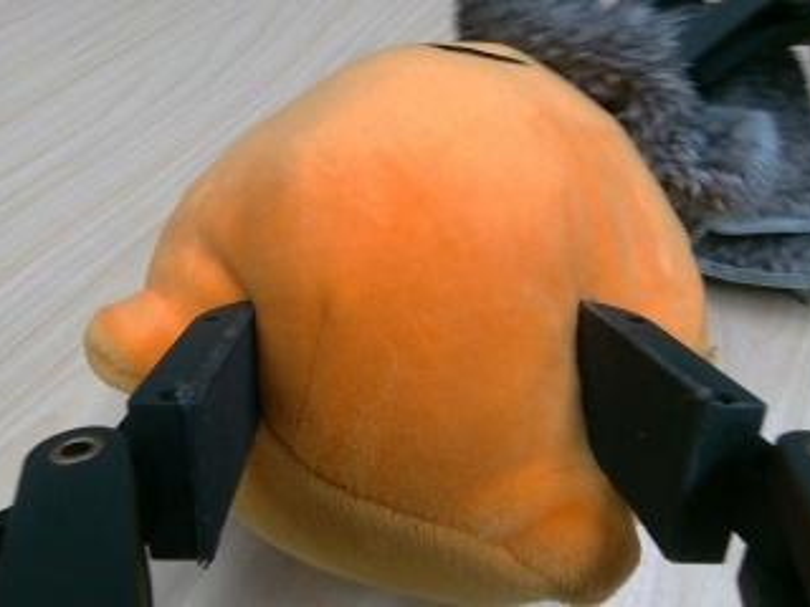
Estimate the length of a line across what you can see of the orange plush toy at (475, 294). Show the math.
True span ≈ 9.7 cm
Edge pixels: (284, 547), (608, 120)
Span in the image = sqrt((608 - 284)^2 + (547 - 120)^2) = 536 px
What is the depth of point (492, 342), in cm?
8.4
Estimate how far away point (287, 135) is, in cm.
9.3
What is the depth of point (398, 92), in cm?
9.1
